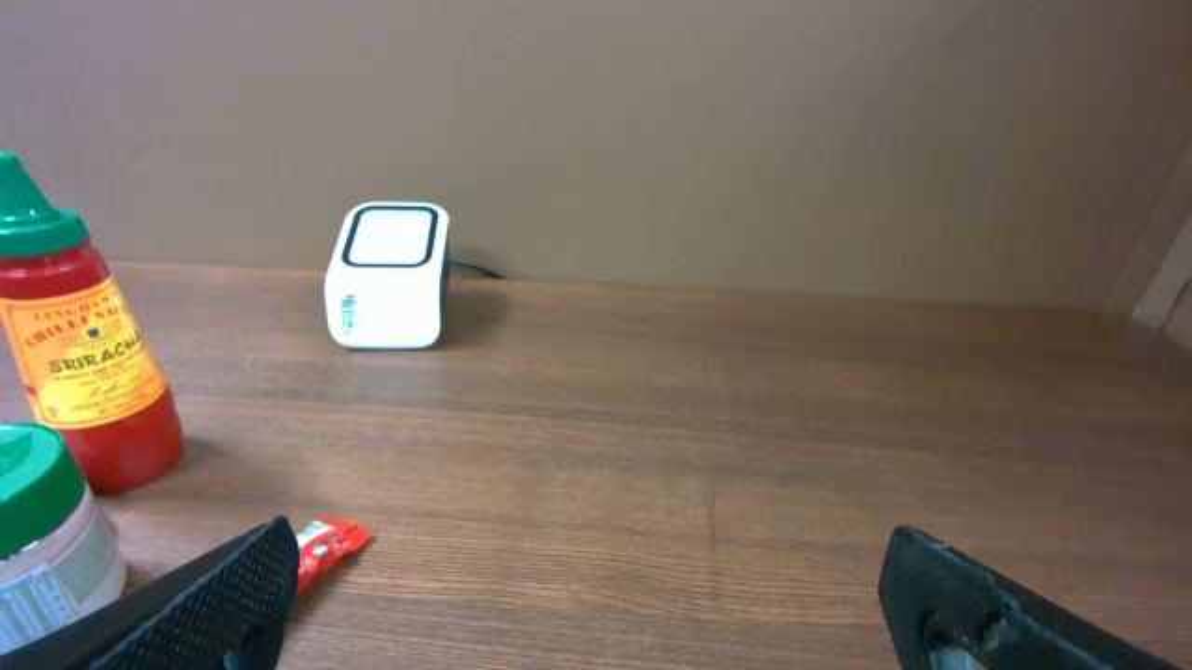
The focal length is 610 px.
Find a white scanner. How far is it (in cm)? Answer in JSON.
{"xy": [386, 272], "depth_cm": 47.6}
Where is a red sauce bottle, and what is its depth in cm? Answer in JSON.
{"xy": [97, 389], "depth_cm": 31.0}
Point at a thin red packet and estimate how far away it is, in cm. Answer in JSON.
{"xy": [332, 536], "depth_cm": 30.6}
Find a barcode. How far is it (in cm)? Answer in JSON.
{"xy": [34, 607], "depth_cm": 23.7}
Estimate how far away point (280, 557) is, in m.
0.09
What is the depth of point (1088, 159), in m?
0.56
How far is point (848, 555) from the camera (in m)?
0.32
